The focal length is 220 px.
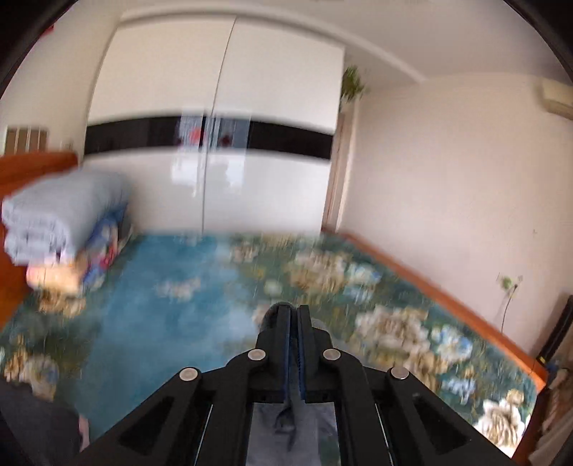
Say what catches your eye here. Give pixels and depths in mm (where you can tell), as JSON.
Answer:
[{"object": "wooden headboard", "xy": [32, 169]}, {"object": "grey garment", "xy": [286, 430], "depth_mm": 335}]

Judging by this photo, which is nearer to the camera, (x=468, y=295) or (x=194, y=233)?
(x=194, y=233)

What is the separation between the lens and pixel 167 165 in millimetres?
1301

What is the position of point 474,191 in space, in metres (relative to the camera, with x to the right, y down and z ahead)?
(1.691, -0.541, 1.429)

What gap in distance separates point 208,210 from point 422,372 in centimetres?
159.9

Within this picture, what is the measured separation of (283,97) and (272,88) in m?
0.112

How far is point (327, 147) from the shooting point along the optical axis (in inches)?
65.22

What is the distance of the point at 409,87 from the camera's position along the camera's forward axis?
1.884m

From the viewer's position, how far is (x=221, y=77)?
3.825 feet

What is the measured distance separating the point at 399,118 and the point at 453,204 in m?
1.356

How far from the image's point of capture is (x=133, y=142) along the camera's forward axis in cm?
112.5

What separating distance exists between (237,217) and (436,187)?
198.4 cm

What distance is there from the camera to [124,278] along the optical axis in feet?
2.394

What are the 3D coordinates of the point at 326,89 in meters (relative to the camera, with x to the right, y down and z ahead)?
(0.300, -1.324, 1.436)

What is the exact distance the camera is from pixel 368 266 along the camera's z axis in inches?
45.58

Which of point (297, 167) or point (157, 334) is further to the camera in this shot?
point (297, 167)

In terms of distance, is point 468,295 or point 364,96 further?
point 364,96

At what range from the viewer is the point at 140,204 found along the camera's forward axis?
4.325ft
